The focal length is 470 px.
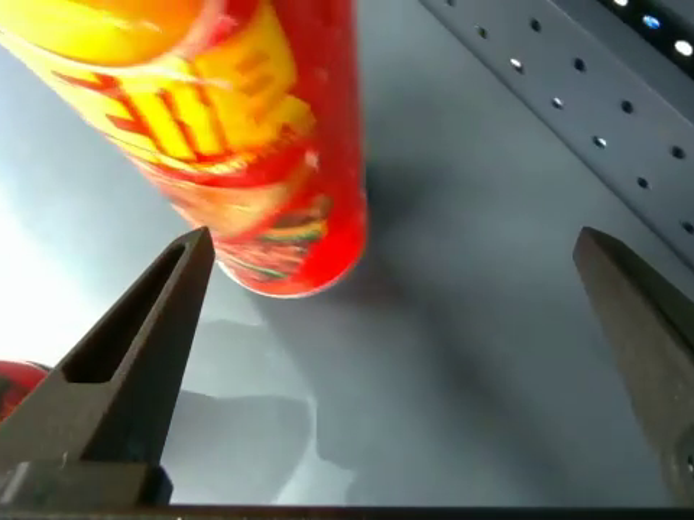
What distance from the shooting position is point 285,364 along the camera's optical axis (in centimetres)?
18.5

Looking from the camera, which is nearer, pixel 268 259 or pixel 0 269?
pixel 268 259

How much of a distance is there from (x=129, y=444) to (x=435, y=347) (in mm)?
130

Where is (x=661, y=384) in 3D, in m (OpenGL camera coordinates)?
(0.058, -0.023, -0.085)

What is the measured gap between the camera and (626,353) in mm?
97

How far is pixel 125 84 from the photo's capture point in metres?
0.079

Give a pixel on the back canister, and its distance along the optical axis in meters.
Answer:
(278, 145), 0.102 meters

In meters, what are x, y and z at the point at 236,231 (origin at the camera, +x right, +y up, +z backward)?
(-0.030, 0.008, -0.130)

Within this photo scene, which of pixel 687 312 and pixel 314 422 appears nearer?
pixel 687 312

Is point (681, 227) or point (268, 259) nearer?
point (268, 259)

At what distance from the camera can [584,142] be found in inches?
8.03

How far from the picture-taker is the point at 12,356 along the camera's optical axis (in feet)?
0.647

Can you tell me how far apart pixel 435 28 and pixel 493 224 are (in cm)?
11.0

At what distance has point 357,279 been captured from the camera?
197 millimetres

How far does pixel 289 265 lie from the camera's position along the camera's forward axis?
15.2 cm

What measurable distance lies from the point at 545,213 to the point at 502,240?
24 mm

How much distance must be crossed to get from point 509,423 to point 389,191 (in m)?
0.108

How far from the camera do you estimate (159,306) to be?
9.1cm
